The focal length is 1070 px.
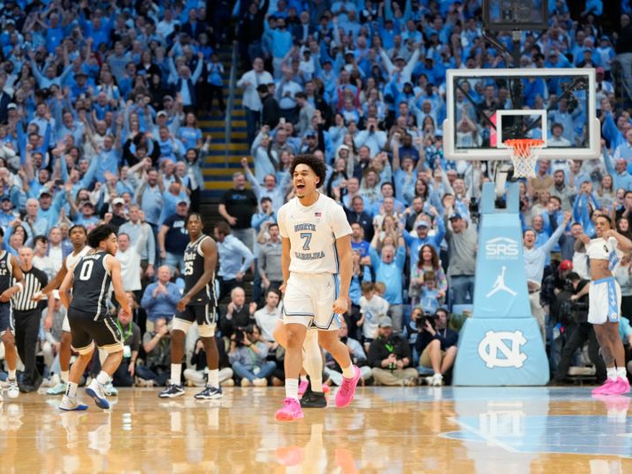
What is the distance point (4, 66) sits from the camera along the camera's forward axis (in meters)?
22.5

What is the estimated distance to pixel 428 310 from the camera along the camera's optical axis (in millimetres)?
16505

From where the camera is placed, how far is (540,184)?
18.5m

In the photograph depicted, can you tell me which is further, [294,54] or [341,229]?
[294,54]

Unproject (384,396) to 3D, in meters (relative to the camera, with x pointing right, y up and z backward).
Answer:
(0.85, -1.97, -13.30)

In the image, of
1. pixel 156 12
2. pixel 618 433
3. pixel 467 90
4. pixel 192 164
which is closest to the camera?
pixel 618 433

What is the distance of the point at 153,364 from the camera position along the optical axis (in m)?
16.3

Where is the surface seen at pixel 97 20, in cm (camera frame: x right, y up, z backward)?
(-488, 484, -2393)

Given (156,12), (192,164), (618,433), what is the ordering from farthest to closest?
(156,12) > (192,164) > (618,433)

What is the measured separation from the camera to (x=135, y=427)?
9.51m

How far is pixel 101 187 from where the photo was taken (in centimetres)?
1868

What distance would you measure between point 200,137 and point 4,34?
235 inches

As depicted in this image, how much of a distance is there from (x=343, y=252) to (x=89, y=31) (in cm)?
1614

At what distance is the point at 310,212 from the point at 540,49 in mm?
14489

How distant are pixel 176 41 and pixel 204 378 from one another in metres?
9.78

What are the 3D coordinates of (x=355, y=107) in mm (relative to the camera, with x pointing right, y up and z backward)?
(770, 2555, -21166)

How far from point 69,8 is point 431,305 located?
12625 millimetres

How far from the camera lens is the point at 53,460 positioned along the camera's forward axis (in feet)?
24.4

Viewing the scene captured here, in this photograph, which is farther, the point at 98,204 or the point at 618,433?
the point at 98,204

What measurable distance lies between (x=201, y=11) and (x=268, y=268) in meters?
9.02

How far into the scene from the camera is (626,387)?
13450 millimetres

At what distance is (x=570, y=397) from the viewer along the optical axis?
12965 mm

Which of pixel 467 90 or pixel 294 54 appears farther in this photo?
pixel 294 54
